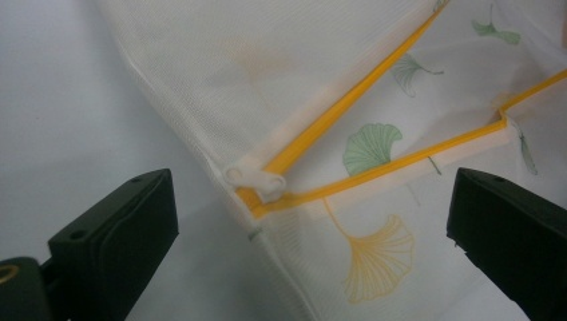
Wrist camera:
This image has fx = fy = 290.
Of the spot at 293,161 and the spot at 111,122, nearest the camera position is the spot at 111,122.
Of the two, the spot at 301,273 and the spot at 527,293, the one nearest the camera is the spot at 527,293.
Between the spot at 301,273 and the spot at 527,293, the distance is 0.09 m.
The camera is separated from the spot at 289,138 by 0.16 m.
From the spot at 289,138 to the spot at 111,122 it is 0.09 m.
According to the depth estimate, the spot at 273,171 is 0.15 m from the camera.
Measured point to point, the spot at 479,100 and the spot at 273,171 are 0.20 m apart.
